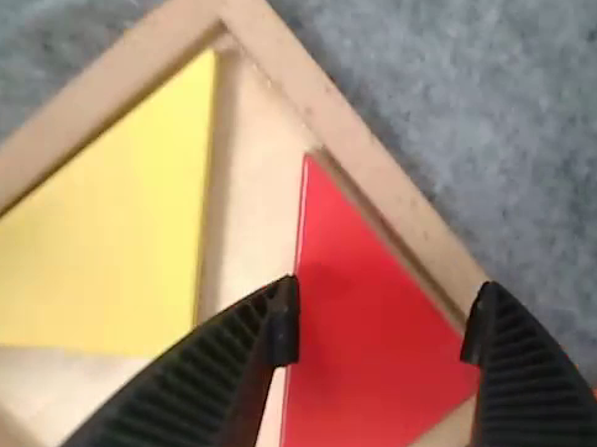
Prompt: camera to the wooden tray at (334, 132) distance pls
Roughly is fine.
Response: 13 centimetres

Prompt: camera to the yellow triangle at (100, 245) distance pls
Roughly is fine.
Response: 13 centimetres

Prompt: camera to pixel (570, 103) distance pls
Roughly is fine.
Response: 13 centimetres

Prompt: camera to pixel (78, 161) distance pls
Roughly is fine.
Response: 13 centimetres

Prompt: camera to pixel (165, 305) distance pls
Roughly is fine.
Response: 13 centimetres

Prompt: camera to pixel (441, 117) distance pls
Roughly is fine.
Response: 13 centimetres

